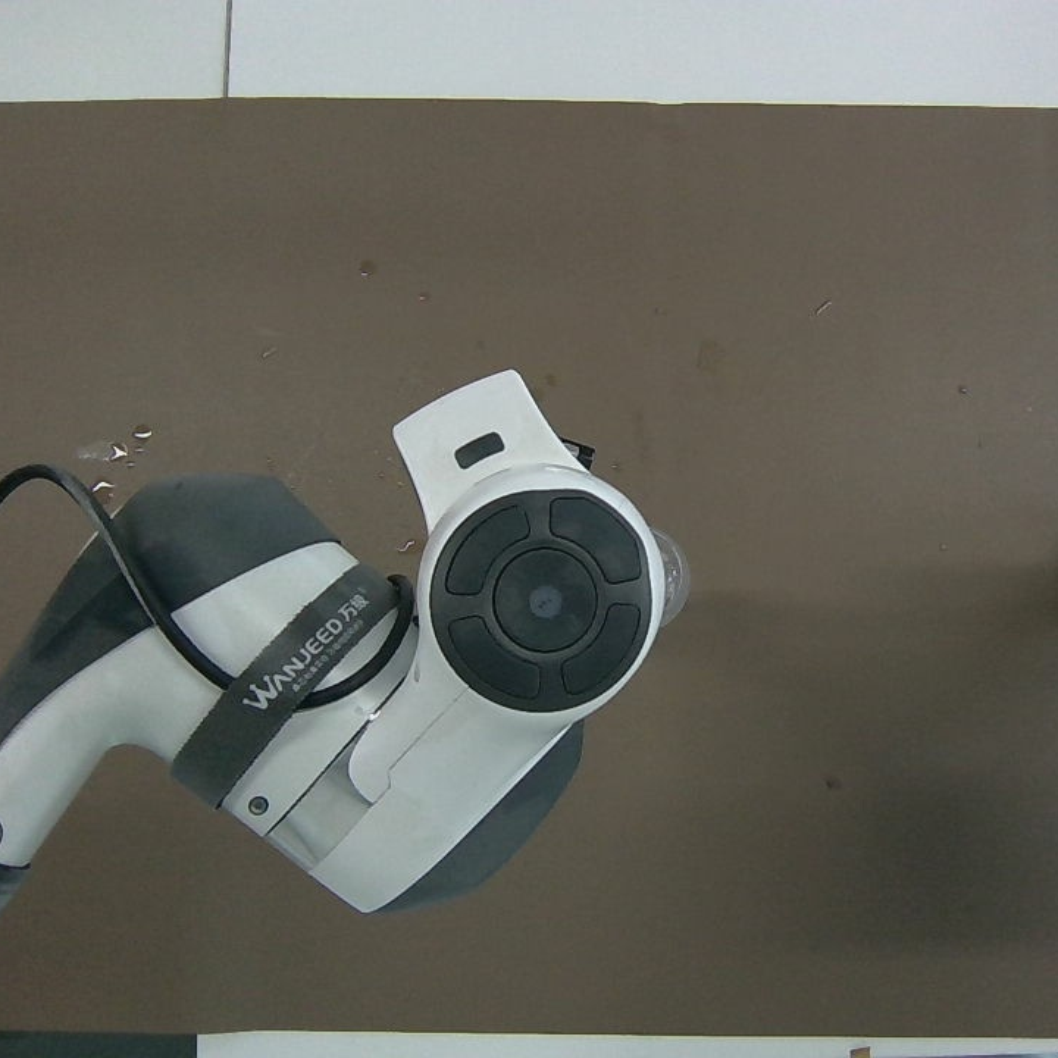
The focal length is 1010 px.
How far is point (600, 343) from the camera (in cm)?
87.7
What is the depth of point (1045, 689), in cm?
84.2
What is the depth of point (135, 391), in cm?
87.4
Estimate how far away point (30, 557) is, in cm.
85.0
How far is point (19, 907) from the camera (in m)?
0.817
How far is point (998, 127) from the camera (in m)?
0.895
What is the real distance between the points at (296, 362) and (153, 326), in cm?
12.8
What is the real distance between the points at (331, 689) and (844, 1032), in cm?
65.4
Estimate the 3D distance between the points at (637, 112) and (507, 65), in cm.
12.6
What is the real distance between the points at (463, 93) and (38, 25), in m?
0.397
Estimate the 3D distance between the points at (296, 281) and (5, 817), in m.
0.660
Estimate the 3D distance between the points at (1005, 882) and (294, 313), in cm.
77.0
